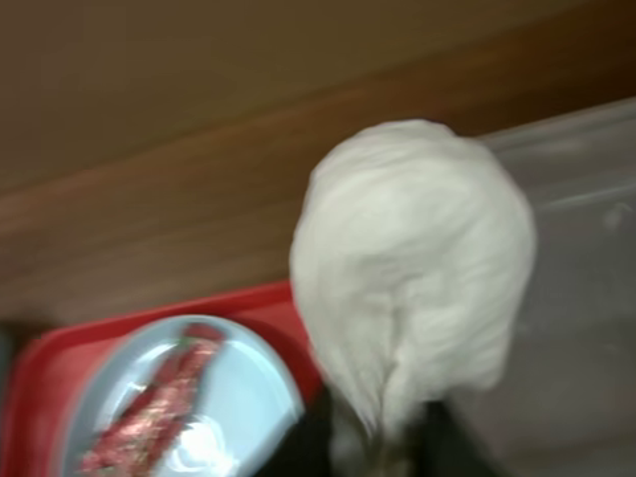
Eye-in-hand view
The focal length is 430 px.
Gripper tips nearest to the red wrapper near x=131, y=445 or the plate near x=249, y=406?
[1] the red wrapper
[2] the plate
[2] the plate

